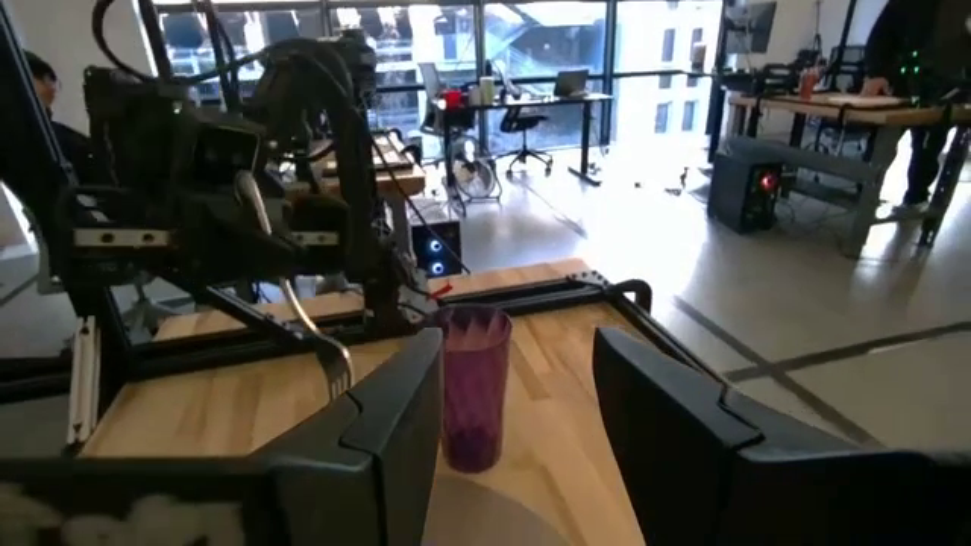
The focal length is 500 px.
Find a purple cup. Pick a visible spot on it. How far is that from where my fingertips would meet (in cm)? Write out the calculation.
Where the fingertips would meet: at (529, 353), depth ≈ 10.9 cm
Purple cup: at (477, 325), depth ≈ 49.8 cm
Forward = object depth - fingertip depth = 49.8 - 10.9 = 38.9 cm
Right of the fingertips ≈ -1.5 cm
Down from the fingertips ≈ 3.8 cm
Total distance = √(forward² + right² + down²) = √(38.9² + (-1.5)² + 3.8²) = 39.1 cm
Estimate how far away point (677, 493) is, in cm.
7.2
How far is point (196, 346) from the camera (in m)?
0.718
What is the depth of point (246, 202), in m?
0.325
